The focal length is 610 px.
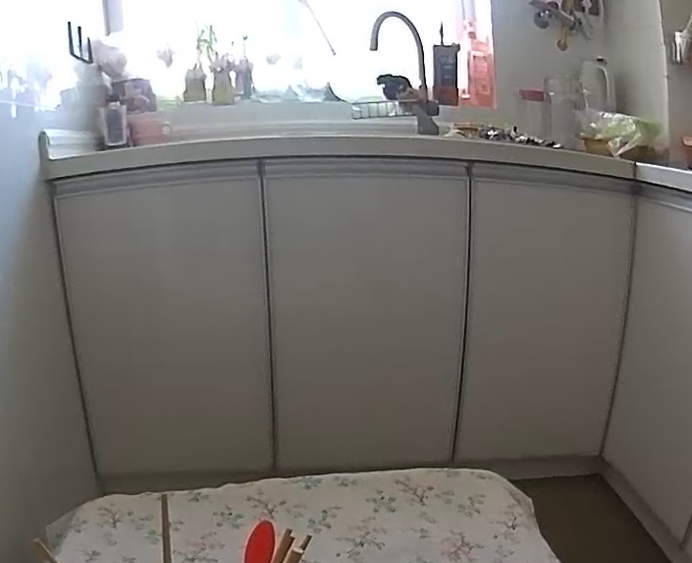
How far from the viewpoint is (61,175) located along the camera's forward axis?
1058mm

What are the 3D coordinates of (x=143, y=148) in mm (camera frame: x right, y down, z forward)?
(-358, -260, 1070)

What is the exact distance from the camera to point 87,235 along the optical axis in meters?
1.10

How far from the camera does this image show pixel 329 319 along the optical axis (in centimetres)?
121.1

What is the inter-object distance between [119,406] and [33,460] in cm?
32.0

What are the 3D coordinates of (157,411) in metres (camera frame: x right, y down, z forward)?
(-0.393, 0.267, 1.200)

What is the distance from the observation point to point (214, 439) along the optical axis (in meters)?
1.23

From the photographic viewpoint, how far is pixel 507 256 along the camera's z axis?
4.064 feet

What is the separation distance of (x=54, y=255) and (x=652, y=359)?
1253mm

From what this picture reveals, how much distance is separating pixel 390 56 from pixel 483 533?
119.0 cm

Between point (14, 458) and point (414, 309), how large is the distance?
80.5cm

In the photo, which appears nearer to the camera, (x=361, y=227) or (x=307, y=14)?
(x=361, y=227)

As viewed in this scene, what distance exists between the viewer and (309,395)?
1.24 m

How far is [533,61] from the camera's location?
1.70 metres

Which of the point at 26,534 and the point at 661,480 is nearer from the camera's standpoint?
the point at 26,534

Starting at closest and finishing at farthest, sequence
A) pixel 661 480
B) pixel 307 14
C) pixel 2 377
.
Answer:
1. pixel 2 377
2. pixel 661 480
3. pixel 307 14

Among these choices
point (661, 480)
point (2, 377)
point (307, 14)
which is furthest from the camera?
point (307, 14)

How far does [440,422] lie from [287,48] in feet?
3.67

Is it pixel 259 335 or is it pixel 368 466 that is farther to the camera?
pixel 368 466

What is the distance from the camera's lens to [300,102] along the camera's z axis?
1.68m

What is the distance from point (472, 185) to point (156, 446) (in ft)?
2.82

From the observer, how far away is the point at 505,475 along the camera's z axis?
1.38 m

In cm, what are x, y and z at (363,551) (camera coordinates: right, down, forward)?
(2.9, 31.2, 66.1)
